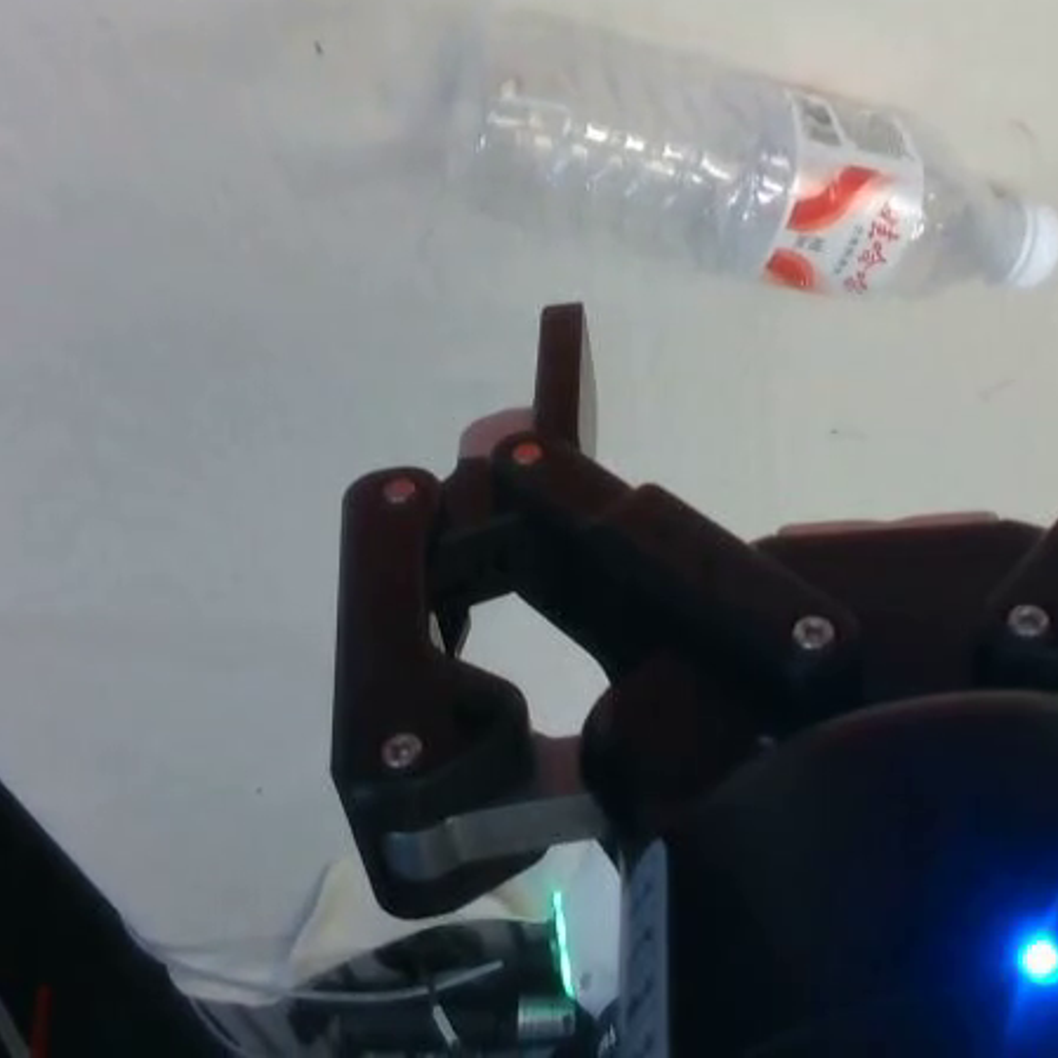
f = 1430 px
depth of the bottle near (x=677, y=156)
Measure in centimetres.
46.6
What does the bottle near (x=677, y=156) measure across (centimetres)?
6.7
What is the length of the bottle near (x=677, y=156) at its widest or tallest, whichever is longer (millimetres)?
232
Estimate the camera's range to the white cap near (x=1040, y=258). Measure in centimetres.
53.3
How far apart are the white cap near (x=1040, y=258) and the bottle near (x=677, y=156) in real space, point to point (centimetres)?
15.2
